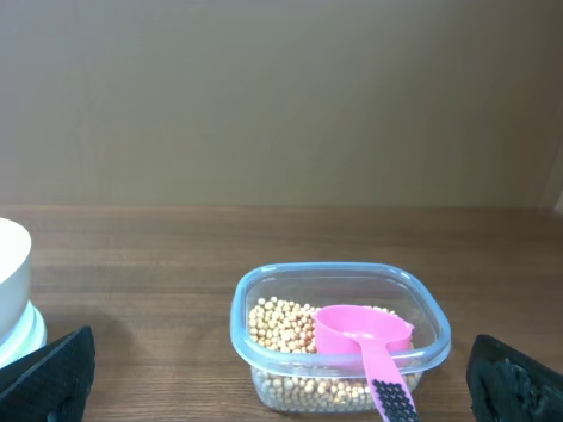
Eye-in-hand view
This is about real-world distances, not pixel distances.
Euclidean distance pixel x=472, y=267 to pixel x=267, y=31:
16.3 inches
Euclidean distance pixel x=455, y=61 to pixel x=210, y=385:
21.2 inches
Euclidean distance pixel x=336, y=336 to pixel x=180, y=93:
16.6 inches
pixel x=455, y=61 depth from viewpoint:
22.1 inches
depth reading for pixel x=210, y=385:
12.3 inches
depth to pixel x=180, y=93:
21.8 inches
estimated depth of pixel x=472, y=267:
19.3 inches
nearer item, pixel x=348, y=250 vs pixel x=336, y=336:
pixel x=336, y=336
